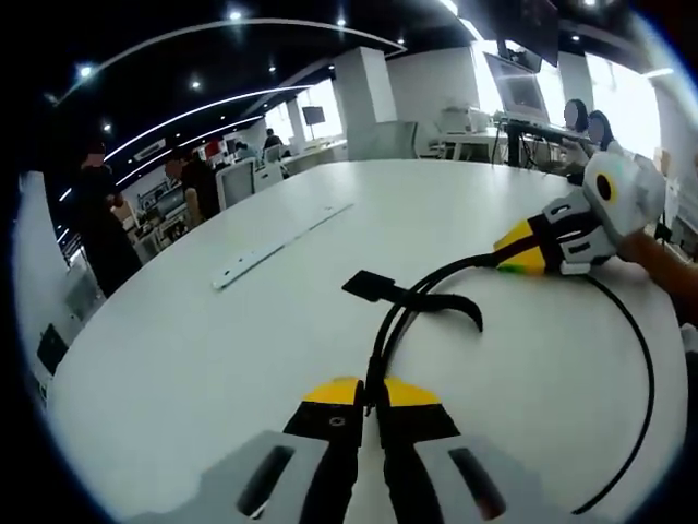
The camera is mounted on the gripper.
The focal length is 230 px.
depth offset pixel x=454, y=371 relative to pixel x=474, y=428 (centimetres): 3.6
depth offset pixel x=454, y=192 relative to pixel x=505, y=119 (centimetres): -7.6
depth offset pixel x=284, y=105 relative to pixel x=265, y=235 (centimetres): 461.3
